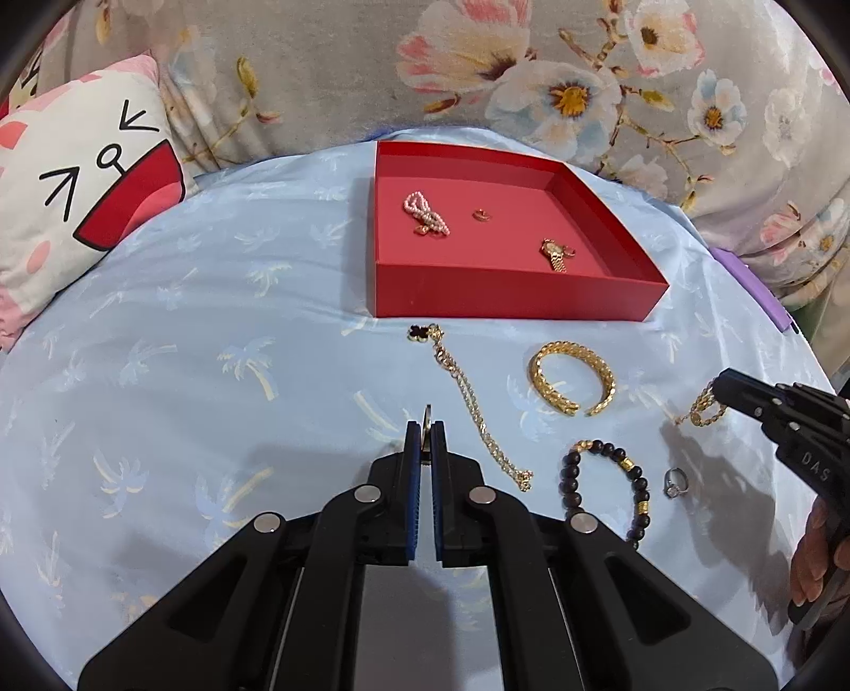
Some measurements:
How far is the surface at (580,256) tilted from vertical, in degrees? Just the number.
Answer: 81
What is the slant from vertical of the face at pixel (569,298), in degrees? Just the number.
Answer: 4
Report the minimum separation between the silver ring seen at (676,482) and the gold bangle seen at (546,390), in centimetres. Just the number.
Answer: 6.1
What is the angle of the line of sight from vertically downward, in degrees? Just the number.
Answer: 44
